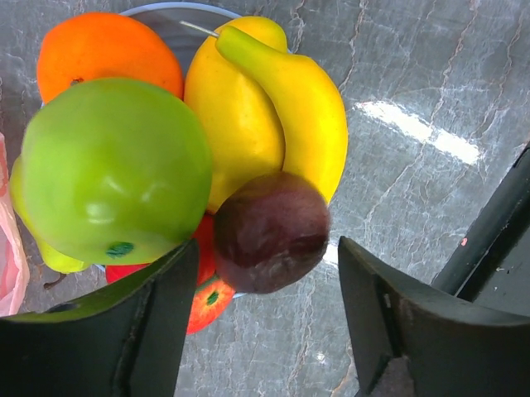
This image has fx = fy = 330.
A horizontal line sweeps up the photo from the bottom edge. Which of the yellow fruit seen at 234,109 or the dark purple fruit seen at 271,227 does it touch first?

the dark purple fruit

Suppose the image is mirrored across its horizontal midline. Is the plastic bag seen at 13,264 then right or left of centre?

left

